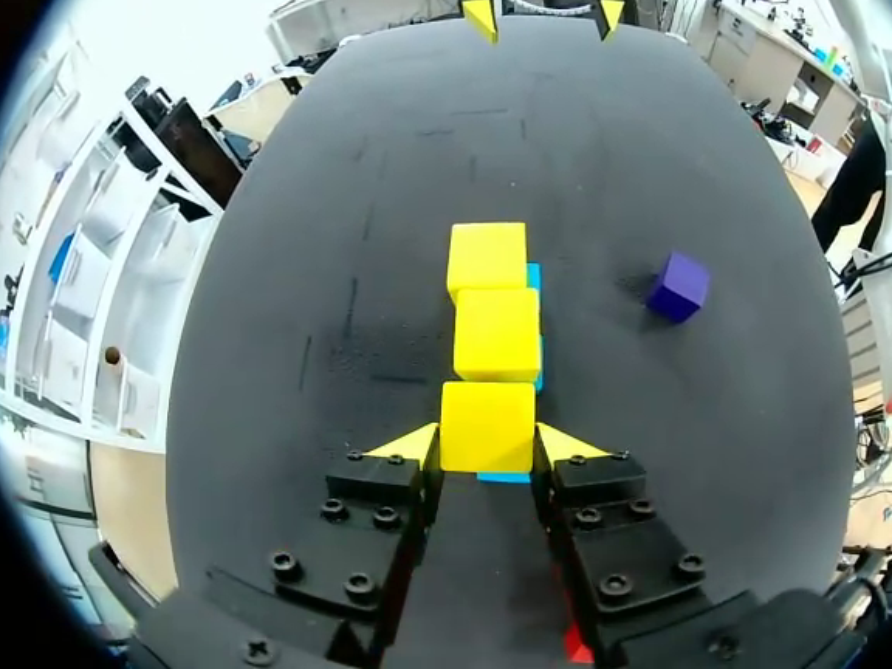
Find the distance between the purple cube @ (679, 293) and the small yellow cube @ (496, 335). Use cm. Just the number. 13.2
Can you tell whether the small yellow cube @ (496, 335) is broader than 1 centimeter? Yes
Quick one: depth of the purple cube @ (679, 293)? Use cm. Just the number. 17.5
